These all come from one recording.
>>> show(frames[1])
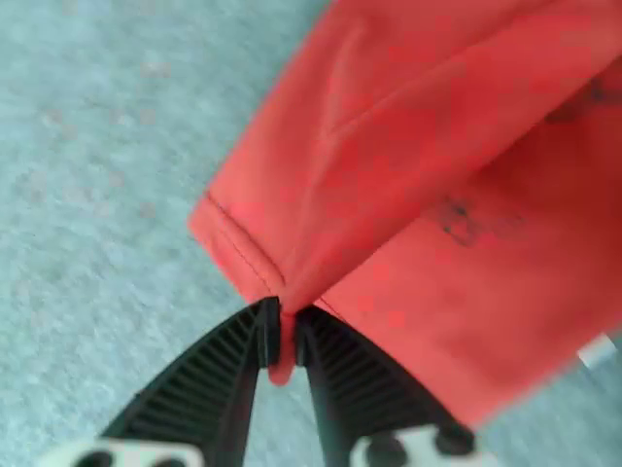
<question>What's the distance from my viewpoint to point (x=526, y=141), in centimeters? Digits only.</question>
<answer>16.4</answer>
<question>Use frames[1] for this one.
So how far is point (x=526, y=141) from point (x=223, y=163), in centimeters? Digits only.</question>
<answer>13.6</answer>
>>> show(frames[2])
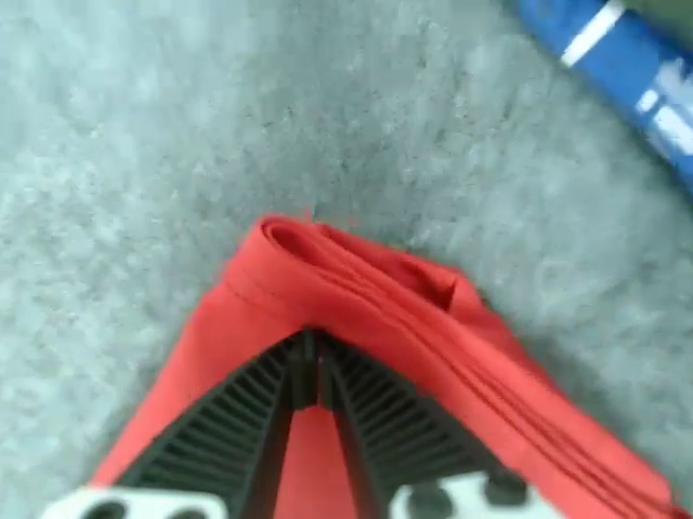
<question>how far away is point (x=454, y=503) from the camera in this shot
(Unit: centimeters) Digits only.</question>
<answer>7.3</answer>
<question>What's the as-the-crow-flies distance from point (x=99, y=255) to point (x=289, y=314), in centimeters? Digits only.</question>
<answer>6.6</answer>
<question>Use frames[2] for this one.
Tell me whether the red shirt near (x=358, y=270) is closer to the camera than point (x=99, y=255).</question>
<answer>yes</answer>
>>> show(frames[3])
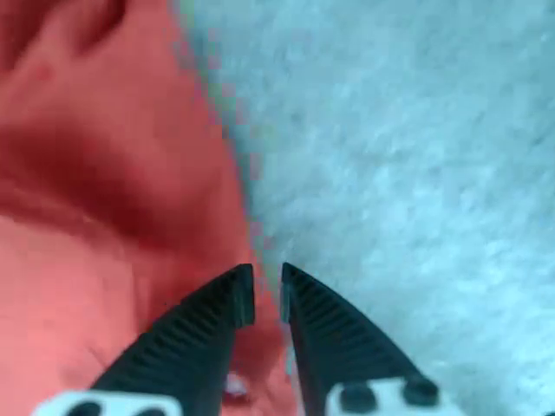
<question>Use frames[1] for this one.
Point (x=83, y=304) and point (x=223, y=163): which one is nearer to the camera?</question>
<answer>point (x=223, y=163)</answer>
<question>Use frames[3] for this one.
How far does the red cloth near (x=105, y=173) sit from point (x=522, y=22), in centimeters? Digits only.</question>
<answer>13.5</answer>
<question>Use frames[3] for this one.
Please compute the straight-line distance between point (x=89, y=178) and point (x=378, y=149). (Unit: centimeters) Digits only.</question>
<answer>9.4</answer>
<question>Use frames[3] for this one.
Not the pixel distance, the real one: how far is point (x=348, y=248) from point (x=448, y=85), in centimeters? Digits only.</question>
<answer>6.6</answer>
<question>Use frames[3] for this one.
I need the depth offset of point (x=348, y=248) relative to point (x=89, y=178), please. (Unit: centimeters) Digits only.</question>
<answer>2.8</answer>
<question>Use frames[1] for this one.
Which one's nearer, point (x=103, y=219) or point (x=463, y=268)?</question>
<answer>point (x=463, y=268)</answer>
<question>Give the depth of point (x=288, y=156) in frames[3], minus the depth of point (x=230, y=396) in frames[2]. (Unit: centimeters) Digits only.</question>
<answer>2.9</answer>
